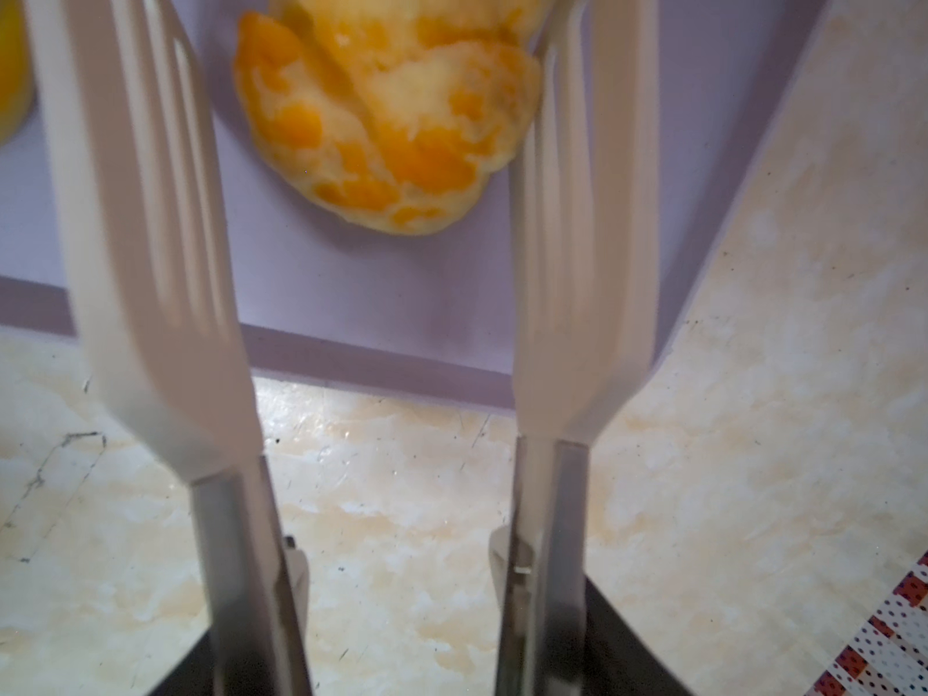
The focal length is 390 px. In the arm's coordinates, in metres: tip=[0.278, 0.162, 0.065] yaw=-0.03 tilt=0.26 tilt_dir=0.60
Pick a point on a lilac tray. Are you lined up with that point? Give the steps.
Lilac tray: at (363, 310)
Spot straight below the gripper: (376, 436)
Offset right in the picture ≈ -0.003 m
Offset up in the picture ≈ 0.047 m
Picture right, in the arm's axes = (cos(yaw), sin(yaw)) = (cos(-0.03), sin(-0.03)) = (1.000, -0.030)
Picture up, in the arm's axes = (-sin(yaw), cos(yaw)) = (0.030, 1.000)
Move = offset right * picture right + offset up * picture up = -0.003 * (1.000, -0.030) + 0.047 * (0.030, 1.000) = (-0.002, 0.047) m
New position = tip + move = (0.278, 0.162) + (-0.002, 0.047) = (0.276, 0.209) m
Distance to move = sqrt((-0.002)^2 + 0.047^2) = 0.047 m
Lined up (within 0.02 m)? 0.047 >= 0.02, so no
